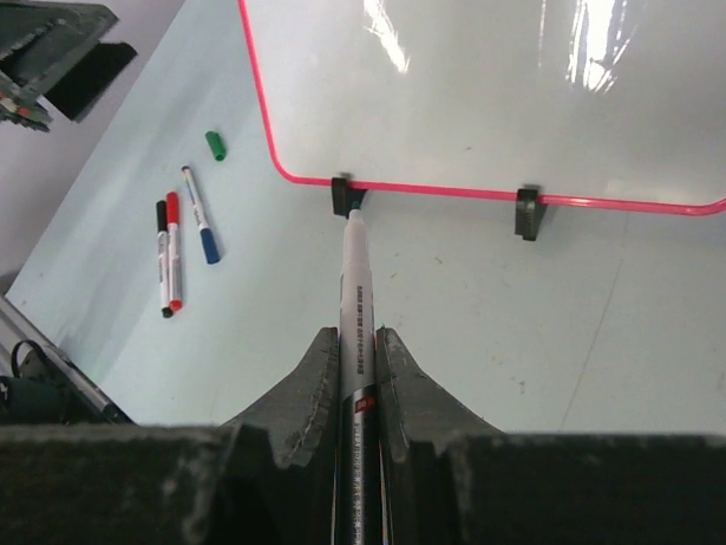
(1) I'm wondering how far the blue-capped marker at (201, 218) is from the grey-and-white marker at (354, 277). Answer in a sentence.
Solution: Measured in 3D, the distance from the grey-and-white marker at (354, 277) to the blue-capped marker at (201, 218) is 40.4 cm.
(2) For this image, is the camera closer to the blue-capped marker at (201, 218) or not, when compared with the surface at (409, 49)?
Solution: No.
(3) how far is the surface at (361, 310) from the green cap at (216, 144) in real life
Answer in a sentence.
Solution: Measured in 3D, the distance from the green cap at (216, 144) to the surface at (361, 310) is 46.4 cm.
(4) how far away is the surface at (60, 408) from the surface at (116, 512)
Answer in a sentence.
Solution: Measured in 3D, the distance from the surface at (116, 512) to the surface at (60, 408) is 55.4 cm.
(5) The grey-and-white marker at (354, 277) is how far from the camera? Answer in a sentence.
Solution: Along the camera's viewing axis, the grey-and-white marker at (354, 277) is 15.4 cm out.
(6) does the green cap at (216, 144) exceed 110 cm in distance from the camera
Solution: No.
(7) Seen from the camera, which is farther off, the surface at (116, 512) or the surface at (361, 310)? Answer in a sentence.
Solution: In terms of distance to the camera, between the surface at (116, 512) and the surface at (361, 310) the larger belongs to the surface at (361, 310).
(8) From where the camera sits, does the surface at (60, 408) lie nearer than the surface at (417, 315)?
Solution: No.
